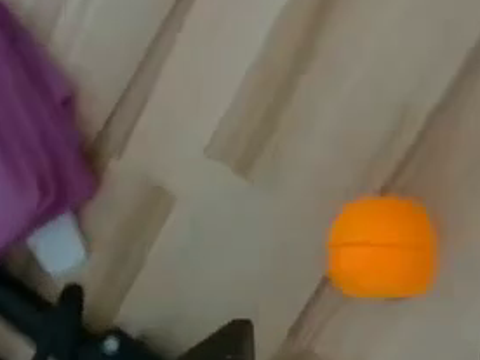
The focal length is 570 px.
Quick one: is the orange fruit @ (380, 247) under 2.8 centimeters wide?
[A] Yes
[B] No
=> B
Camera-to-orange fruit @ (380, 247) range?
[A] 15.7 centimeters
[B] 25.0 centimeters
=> B
